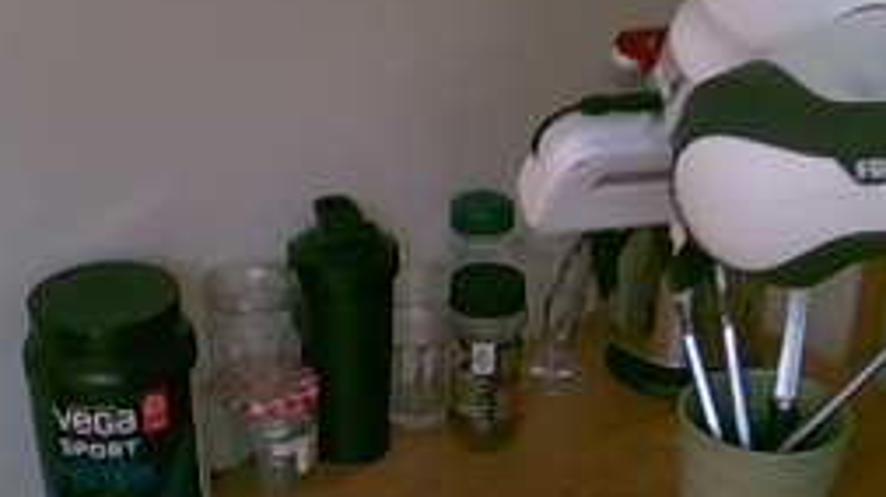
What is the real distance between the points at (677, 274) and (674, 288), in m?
0.013
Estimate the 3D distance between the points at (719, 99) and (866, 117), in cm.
7.2
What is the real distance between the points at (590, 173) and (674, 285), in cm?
16.6
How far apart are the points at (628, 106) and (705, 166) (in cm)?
15.5
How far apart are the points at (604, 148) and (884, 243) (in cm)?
22.3
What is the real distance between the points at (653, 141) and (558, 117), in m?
0.055
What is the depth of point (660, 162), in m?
0.766
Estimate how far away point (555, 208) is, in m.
0.785
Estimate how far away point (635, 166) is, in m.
0.765
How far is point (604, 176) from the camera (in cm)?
77.2
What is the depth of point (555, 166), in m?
0.759
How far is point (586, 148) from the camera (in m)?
0.747
